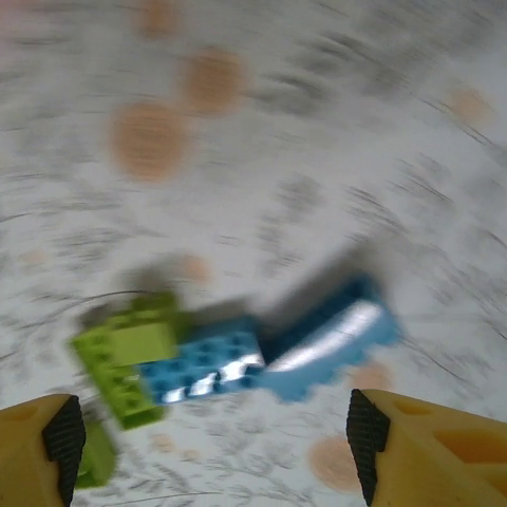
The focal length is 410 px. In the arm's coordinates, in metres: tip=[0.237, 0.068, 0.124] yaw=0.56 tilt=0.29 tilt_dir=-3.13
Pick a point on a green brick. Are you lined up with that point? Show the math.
Green brick: pixel (128, 360)
Where the gripper would land: (269, 259)
Offset right in the picture ≈ -0.064 m
Offset up in the picture ≈ -0.046 m
Picture right, in the arm's axes = (cos(yaw), sin(yaw)) = (cos(0.56), sin(0.56)) = (0.847, 0.531)
Picture up, in the arm's axes = (-sin(yaw), cos(yaw)) = (-0.531, 0.847)
Move = offset right * picture right + offset up * picture up = -0.064 * (0.847, 0.531) + (-0.046) * (-0.531, 0.847) = (-0.030, -0.073) m
Target = tip + move = (0.237, 0.068) + (-0.030, -0.073) = (0.207, -0.005) m
Length of the move = sqrt((-0.030)^2 + (-0.073)^2) = 0.079 m
Lined up (within 0.02 m)? 0.079 >= 0.02, so no
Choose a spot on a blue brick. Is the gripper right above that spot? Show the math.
Blue brick: pixel (329, 333)
Where the gripper would land: (269, 259)
Offset right in the picture ≈ 0.028 m
Offset up in the picture ≈ -0.022 m
Picture right, in the arm's axes = (cos(yaw), sin(yaw)) = (cos(0.56), sin(0.56)) = (0.847, 0.531)
Picture up, in the arm's axes = (-sin(yaw), cos(yaw)) = (-0.531, 0.847)
Move = offset right * picture right + offset up * picture up = 0.028 * (0.847, 0.531) + (-0.022) * (-0.531, 0.847) = (0.035, -0.004) m
Target = tip + move = (0.237, 0.068) + (0.035, -0.004) = (0.272, 0.064) m
Length of the move = sqrt(0.035^2 + (-0.004)^2) = 0.035 m
Lined up (within 0.02 m)? 0.035 >= 0.02, so no
